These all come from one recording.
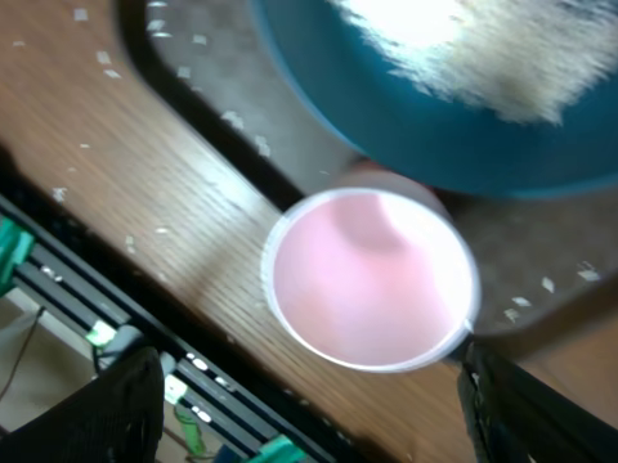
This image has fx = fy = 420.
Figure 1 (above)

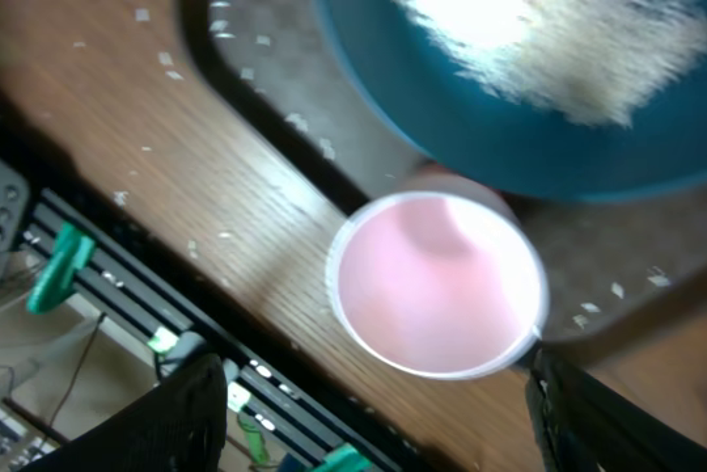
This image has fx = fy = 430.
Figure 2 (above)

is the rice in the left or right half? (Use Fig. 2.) right
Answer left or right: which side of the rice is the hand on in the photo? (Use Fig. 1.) left
